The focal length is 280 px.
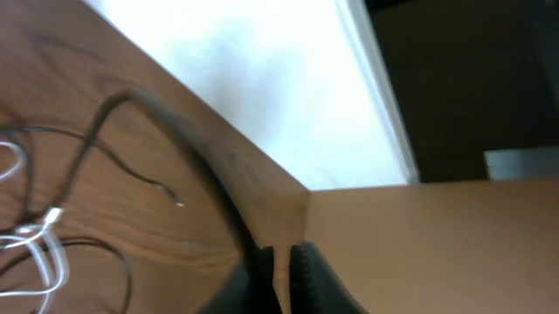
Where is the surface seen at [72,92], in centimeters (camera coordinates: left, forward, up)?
(30.7, 41.4, 9.5)

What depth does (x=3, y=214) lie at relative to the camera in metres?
0.336

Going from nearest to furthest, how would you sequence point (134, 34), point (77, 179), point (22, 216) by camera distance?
point (22, 216) → point (77, 179) → point (134, 34)

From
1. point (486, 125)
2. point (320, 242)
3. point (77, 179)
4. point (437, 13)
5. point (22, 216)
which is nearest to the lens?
point (22, 216)

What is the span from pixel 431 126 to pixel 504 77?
0.251 m

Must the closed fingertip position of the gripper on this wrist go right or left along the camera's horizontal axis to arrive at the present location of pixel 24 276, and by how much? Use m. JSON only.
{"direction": "left", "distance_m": 0.316}

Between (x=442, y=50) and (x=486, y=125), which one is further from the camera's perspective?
(x=442, y=50)

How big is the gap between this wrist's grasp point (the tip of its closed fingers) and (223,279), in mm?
618

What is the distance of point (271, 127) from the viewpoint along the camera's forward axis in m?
0.722

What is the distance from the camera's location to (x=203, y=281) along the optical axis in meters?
0.596

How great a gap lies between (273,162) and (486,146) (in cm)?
61.5

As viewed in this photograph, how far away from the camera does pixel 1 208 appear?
336mm

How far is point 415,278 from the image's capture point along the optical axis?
786 mm

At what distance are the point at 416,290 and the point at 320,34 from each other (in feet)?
2.361

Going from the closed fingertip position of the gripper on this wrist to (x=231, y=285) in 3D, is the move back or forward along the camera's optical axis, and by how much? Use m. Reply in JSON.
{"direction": "back", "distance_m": 0.030}

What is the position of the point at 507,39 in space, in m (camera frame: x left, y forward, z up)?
(-0.712, 0.883, 0.370)

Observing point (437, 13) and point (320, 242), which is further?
point (437, 13)

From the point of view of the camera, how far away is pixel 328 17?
416 mm

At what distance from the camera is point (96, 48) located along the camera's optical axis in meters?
0.449

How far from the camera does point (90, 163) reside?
0.425 meters

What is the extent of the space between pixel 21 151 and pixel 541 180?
1.080m

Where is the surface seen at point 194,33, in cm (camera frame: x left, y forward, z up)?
(14.6, 47.4, 20.8)

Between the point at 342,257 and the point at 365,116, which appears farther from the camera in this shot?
the point at 342,257

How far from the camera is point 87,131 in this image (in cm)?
42.7

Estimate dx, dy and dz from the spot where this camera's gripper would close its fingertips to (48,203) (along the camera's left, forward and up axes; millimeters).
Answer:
(310, 280, -29)

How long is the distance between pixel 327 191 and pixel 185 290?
0.624m

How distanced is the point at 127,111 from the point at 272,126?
334 millimetres
